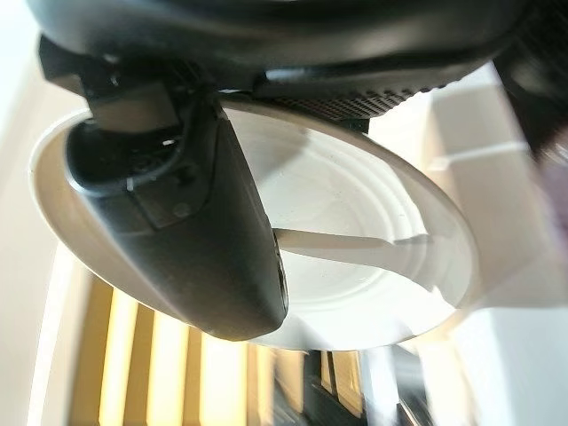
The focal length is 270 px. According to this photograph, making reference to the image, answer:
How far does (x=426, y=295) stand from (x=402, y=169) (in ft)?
0.322

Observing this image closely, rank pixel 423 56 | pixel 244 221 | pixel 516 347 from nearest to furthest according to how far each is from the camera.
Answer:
pixel 423 56, pixel 244 221, pixel 516 347

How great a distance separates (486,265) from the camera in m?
0.134

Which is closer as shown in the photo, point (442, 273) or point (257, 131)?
point (257, 131)

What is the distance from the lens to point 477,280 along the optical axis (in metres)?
0.129

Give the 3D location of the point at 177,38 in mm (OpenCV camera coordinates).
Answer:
(-19, -33, 48)

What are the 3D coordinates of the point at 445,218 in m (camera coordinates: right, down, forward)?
(0.062, -0.001, 0.103)

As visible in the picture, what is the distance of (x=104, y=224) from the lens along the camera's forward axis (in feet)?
0.206

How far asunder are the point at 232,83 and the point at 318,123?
2.7 centimetres

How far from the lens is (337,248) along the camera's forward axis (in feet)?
0.505

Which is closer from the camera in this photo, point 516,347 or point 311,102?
point 311,102

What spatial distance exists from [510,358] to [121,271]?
0.757ft

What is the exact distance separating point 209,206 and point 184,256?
1.6 centimetres

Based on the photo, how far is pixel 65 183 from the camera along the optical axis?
12.0cm

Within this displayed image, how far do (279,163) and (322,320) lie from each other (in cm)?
14.7

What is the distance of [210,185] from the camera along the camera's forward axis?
0.061m

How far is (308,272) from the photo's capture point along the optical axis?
0.178m

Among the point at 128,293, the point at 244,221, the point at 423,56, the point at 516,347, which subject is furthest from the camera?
the point at 128,293

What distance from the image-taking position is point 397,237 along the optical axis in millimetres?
133

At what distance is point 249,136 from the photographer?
0.095 meters

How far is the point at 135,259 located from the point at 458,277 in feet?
0.448

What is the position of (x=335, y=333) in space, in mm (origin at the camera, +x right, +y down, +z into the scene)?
(41, 88, 212)

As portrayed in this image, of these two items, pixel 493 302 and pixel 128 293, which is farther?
pixel 128 293
